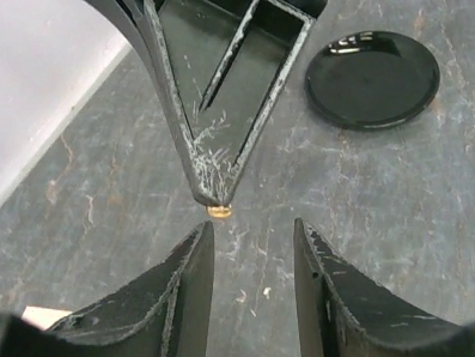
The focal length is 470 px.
Relative to the black disc, is steering to the left a move toward or away from it?
[A] away from
[B] toward
=> [A] away from
Where would you grab the black disc, its right or left side, to pull it in toward the middle of the image?
[A] right
[B] left
=> [B] left
Would a depth camera at this viewpoint give the black disc a lesser depth reading than the tiny round gold bead at pixel <218, 211>?
[A] no
[B] yes
=> [A] no
